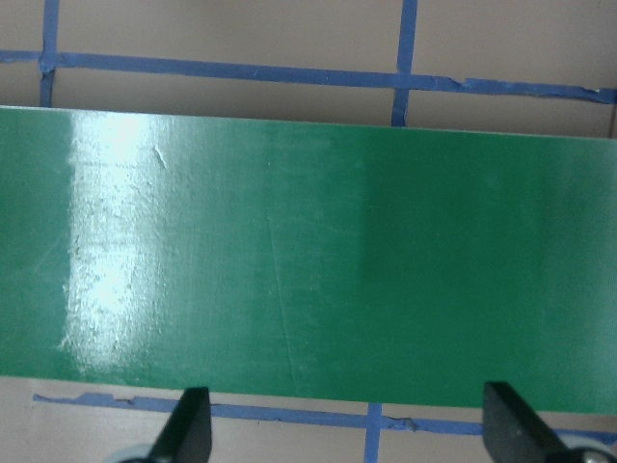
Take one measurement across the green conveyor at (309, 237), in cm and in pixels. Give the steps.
True size ≈ 14.9 cm
Edge pixels: (300, 397), (316, 124)
Size in the image = √((316 - 300)² + (397 - 124)²) = 273 px
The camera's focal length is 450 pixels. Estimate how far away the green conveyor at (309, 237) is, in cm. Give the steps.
Distance from the camera = focal length · true size / size in the image = 450 · 14.9 / 273 = 24.6 cm
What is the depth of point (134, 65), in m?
0.31
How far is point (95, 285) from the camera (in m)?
0.25
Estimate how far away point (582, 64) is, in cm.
29.9
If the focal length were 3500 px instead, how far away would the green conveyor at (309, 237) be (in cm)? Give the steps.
Distance from the camera = focal length · true size / size in the image = 3500 · 14.9 / 273 = 191.0 cm
